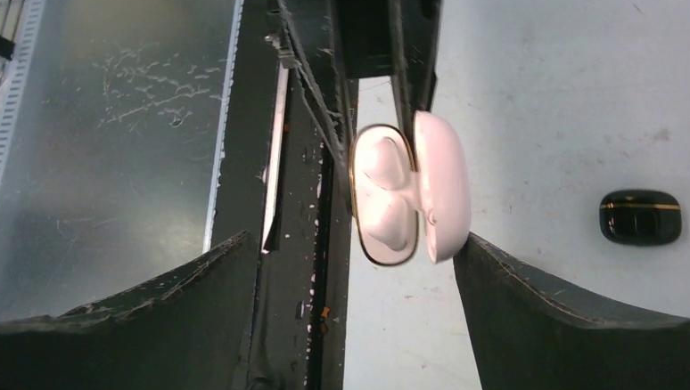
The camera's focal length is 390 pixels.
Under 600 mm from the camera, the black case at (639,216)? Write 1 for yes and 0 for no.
1

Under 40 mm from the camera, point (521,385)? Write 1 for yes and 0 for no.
0

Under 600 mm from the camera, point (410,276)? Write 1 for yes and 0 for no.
1

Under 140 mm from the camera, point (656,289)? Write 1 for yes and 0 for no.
0

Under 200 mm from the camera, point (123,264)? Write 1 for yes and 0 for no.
0

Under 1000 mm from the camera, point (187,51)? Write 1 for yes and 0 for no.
1

